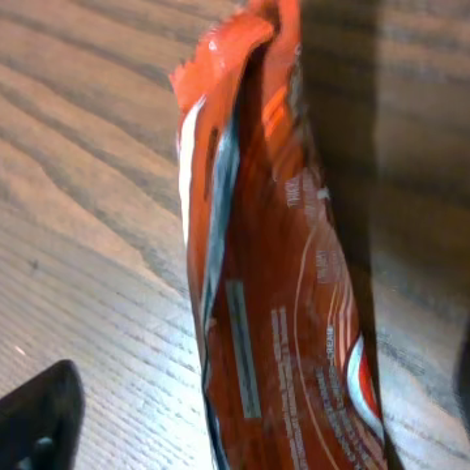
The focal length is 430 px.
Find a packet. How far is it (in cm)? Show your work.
Location: (289, 391)
Edges: (186, 256), (334, 231)
Apparent size = sqrt((334 - 186)^2 + (256 - 231)^2) = 150 px
Actual size ≈ 3.2 cm
Depth = focal length * actual size / apparent size = 430 * 3.2 / 150 = 9.2 cm
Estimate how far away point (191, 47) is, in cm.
11.8
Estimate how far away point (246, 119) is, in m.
0.081
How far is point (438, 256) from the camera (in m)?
0.097
